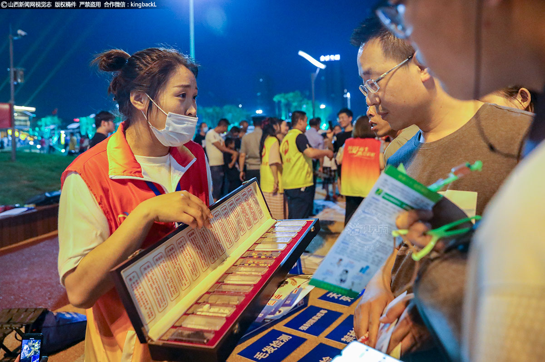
- The white face mask located at 174,128 vs the man in olive shirt located at 426,157: how much deeper into the scene is the first? Reply in plain English.
- Taking the man in olive shirt located at 426,157 as the reference, the white face mask located at 174,128 is farther away by 18.1 cm.
- Which is farther from the spot the photo was taken from, the point at 175,183 or the point at 170,258? Reply in plain English.
- Comparing how far the point at 175,183 and the point at 170,258 are from the camera, the farther is the point at 175,183.
- Estimate the real-world distance between the point at 170,258 and the man in olive shirt located at 426,157. Reply in plain English.
- The estimated distance from the man in olive shirt located at 426,157 to the point at 170,258 is 53.9 cm.
- what is distance of the black-framed eyeglasses located at 374,82 to the camera
Reply in plain English.
- The distance from the camera to the black-framed eyeglasses located at 374,82 is 93.1 cm.
- What is the depth value of the point at 427,210? Reply in plain English.
- From the lens, the point at 427,210 is about 59.3 cm away.
- what depth is the point at 484,198 at
Reply in plain English.
- The point at 484,198 appears at a camera distance of 78.2 cm.
